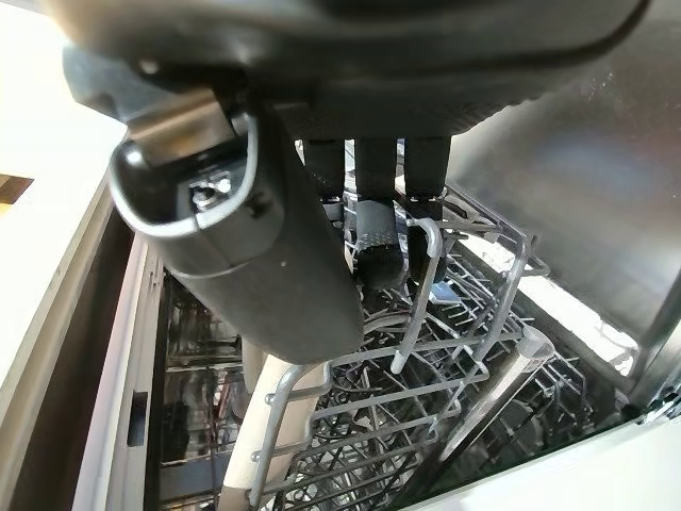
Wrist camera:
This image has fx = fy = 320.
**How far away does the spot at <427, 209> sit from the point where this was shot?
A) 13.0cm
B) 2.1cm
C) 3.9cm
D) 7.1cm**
A) 13.0cm

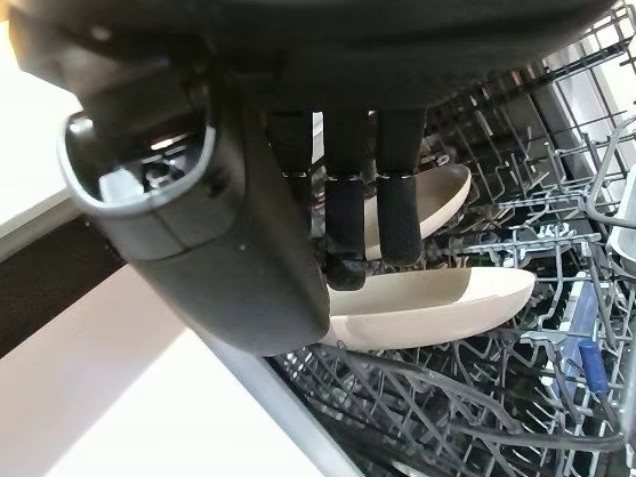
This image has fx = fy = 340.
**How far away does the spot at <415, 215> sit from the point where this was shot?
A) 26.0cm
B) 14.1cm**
B) 14.1cm

